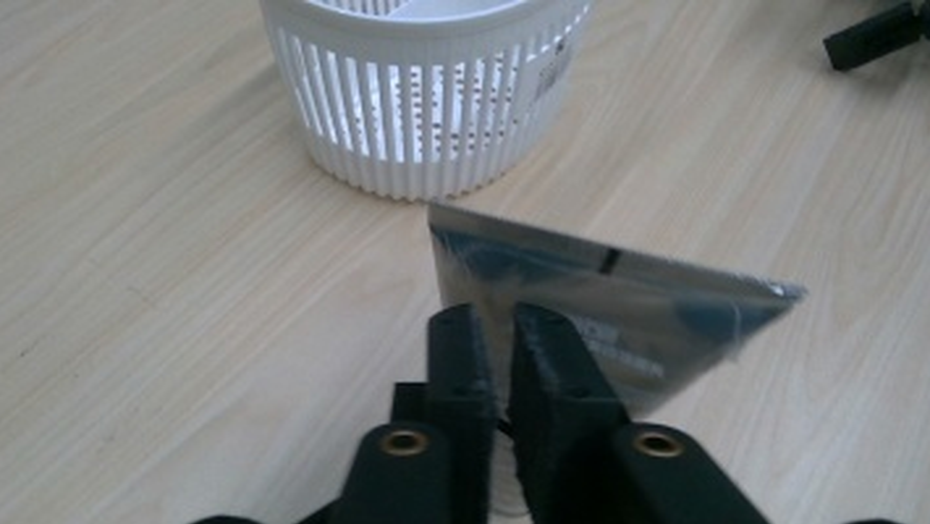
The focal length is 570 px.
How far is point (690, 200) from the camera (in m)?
0.285
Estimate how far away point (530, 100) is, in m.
0.245
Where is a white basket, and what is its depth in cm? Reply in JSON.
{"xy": [423, 77], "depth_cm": 20.8}
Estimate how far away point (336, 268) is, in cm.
26.0
